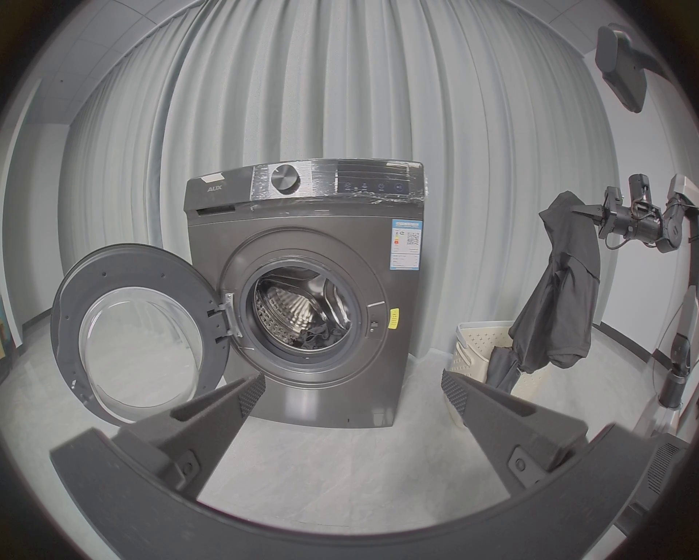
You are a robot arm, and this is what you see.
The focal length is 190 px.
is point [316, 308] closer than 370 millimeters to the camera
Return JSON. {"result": false}
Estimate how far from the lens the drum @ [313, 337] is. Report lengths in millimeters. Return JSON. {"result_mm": 610}
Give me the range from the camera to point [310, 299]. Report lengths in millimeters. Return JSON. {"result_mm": 761}
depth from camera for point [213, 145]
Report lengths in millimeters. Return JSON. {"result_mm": 680}
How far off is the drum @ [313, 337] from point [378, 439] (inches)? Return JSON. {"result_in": 17.7}
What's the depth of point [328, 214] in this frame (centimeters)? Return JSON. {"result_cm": 38.6}
